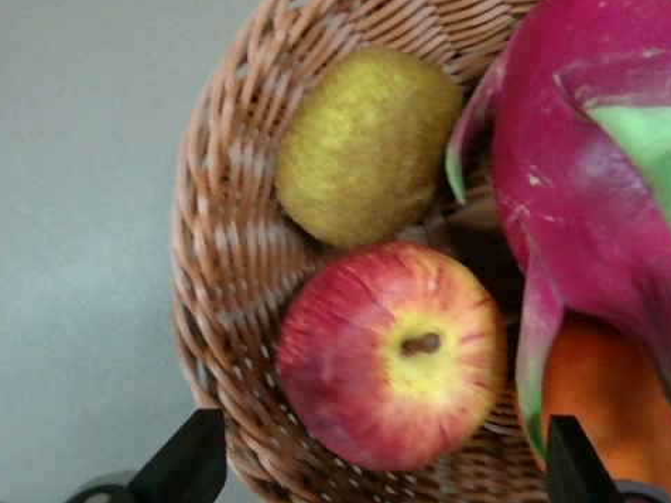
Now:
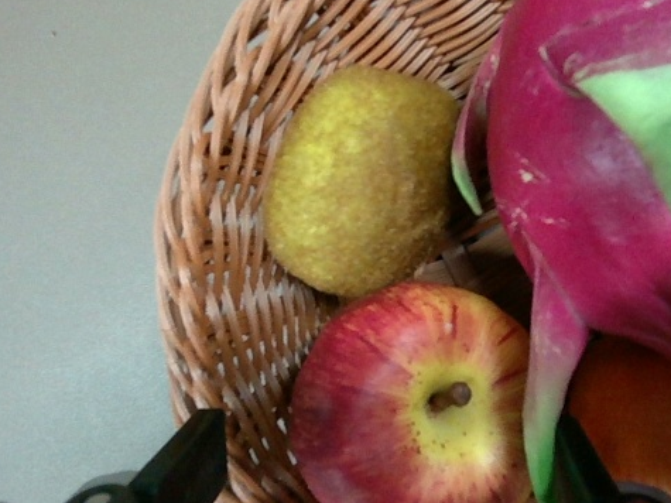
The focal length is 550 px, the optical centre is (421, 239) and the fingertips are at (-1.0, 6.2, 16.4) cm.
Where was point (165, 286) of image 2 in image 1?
[181, 210]
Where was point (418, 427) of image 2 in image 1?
[391, 363]
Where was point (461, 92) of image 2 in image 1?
[462, 78]
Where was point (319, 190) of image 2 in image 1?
[335, 152]
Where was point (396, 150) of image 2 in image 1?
[406, 129]
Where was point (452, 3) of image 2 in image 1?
[470, 0]
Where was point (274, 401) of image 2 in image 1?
[262, 328]
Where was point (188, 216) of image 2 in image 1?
[213, 153]
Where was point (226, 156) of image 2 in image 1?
[253, 103]
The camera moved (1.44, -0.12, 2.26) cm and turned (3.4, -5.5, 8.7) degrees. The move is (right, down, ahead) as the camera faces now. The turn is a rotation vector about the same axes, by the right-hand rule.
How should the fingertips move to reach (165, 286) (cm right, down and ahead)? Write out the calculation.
Same point in image 1: (181, 210)
Lens distortion: small
With the camera's turn undone = (181, 210) rotated by (-3.4, 5.5, -8.7) degrees = (242, 274)
Parallax in x = 242 - 165 = 77 px
Pixels from centre = 242 - 421 = -179 px
Depth = (focal length * move right - pixels from centre * move ahead) / parallax = (550 * 1.44 - (-179) * 2.26) / 77 = (792 - (-404.54)) / 77 = 1196.54 / 77 = 15.5 cm
Right of the camera = (x - centre x) * depth / focal length = (165 - 421) * 15.5 / 550 = -7.2 cm
Down from the camera = (y - centre y) * depth / focal length = (286 - 239) * 15.5 / 550 = 1.3 cm
Offset = (right, down, depth) - fingertips = (-7.2, 1.3, 15.5) - (-1.0, 6.2, 16.4) = (-6.2, -4.9, -0.9) cm
Between the fingers? no
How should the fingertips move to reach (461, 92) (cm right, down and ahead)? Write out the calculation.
Same point in image 1: (462, 78)
Lens distortion: small
With the camera's turn undone = (462, 78) rotated by (-3.4, 5.5, -8.7) degrees = (492, 103)
Parallax in x = 492 - 461 = 31 px
Pixels from centre = 492 - 421 = 71 px
Depth = (focal length * move right - pixels from centre * move ahead) / parallax = (550 * 1.44 - 71 * 2.26) / 31 = (792 - 160.46) / 31 = 631.54 / 31 = 20.4 cm
Right of the camera = (x - centre x) * depth / focal length = (461 - 421) * 20.4 / 550 = 1.5 cm
Down from the camera = (y - centre y) * depth / focal length = (92 - 239) * 20.4 / 550 = -5.5 cm
Offset = (right, down, depth) - fingertips = (1.5, -5.5, 20.4) - (-1.0, 6.2, 16.4) = (2.5, -11.7, 4.0) cm
Between the fingers? no
